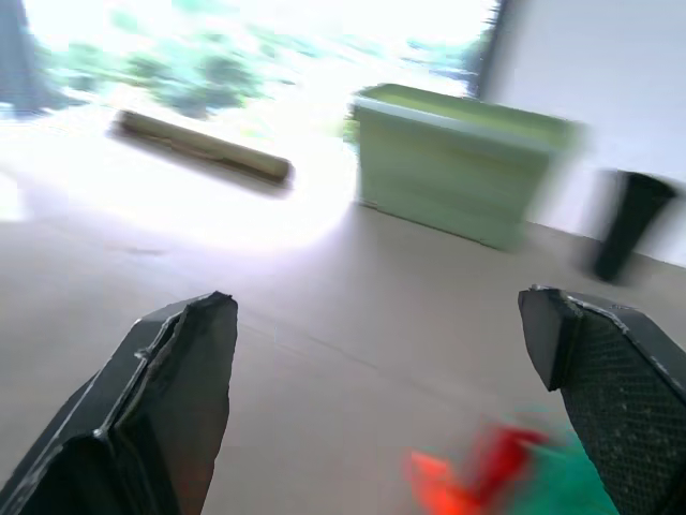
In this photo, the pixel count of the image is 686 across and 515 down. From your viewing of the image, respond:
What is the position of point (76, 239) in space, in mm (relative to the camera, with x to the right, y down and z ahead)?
(-260, -17, 406)

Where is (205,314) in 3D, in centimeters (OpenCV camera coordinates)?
(-2.7, 1.1, 8.2)

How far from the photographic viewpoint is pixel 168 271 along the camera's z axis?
380 millimetres

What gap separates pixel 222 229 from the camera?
0.450 m

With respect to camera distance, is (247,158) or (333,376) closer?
(333,376)

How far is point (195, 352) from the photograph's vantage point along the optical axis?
0.247 ft

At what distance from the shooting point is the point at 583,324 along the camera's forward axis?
0.080 m

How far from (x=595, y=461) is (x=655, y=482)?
0.015m

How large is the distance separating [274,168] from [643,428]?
548 millimetres

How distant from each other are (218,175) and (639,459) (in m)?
0.553

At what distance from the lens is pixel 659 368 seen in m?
0.063

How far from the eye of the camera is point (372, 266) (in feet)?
1.378

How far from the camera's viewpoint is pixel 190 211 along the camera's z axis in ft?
1.552

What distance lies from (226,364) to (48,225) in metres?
0.431

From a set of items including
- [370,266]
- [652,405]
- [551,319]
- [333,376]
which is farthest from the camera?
[370,266]

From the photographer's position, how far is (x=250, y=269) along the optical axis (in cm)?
39.4

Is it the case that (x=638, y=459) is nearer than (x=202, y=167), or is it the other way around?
(x=638, y=459)

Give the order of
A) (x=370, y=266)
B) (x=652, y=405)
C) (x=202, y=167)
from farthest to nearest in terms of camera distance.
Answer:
(x=202, y=167) > (x=370, y=266) > (x=652, y=405)

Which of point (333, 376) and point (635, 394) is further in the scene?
point (333, 376)

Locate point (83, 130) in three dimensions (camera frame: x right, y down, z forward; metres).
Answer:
(-0.409, -0.199, 0.652)

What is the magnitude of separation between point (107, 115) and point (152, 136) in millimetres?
138

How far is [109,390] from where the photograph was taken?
0.061 meters

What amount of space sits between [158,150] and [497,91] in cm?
51.5
